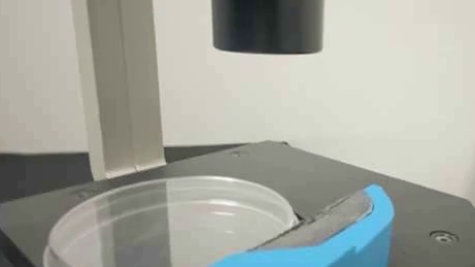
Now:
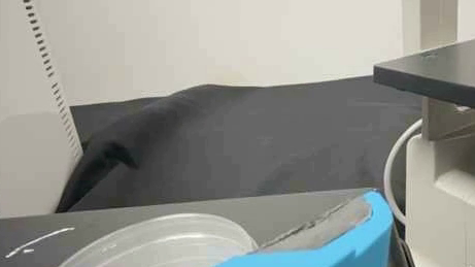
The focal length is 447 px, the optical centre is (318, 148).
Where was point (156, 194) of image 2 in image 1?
out of view
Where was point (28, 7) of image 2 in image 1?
out of view
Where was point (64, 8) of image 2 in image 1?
out of view
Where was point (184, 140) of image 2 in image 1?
out of view
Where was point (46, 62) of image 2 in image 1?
out of view
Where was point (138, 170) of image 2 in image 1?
out of view
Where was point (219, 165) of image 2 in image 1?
out of view
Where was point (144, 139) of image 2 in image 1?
out of view
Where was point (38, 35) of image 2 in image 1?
out of view
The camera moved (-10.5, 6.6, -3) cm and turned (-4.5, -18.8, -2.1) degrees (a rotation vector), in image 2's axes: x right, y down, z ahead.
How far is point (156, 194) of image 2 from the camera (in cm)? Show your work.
Match in image 1: out of view, so can't triangulate
Depth ≈ 64.7 cm
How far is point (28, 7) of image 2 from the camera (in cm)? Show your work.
Match in image 1: out of view, so can't triangulate
Depth ≈ 64.7 cm
